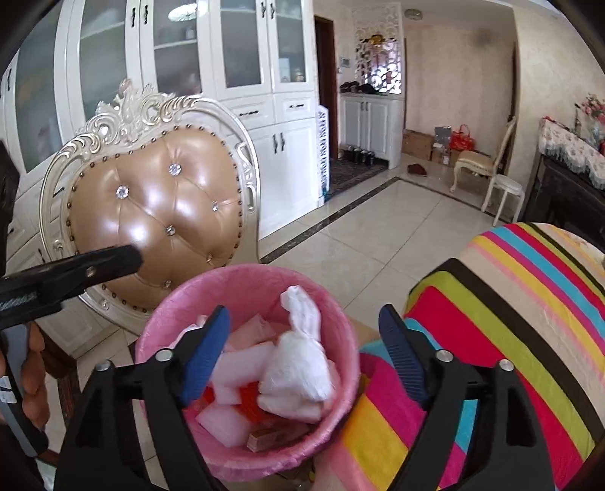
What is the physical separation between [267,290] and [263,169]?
1.30 m

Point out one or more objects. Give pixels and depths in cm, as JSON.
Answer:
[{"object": "tiled floor", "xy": [378, 235], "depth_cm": 171.6}]

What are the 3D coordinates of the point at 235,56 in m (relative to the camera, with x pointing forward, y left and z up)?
(0.929, 0.391, 1.086)

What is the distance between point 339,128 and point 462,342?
3.37 metres

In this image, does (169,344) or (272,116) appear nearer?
(169,344)

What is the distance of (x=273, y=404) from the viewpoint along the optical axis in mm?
203

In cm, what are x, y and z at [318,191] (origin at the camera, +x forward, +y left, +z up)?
(199.2, -12.1, 50.9)

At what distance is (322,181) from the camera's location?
2012mm

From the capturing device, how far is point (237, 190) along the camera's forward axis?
0.56m

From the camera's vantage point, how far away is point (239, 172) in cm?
55.1

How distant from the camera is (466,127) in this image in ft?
8.81

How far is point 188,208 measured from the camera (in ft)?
1.46

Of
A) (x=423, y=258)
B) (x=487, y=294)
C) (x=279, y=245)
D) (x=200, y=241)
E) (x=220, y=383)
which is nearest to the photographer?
(x=220, y=383)

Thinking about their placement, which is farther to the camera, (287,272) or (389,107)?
(389,107)

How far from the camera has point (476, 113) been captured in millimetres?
2426

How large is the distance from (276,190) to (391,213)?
3.360ft

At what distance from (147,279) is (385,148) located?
10.035ft

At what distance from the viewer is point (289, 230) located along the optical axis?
5.986ft
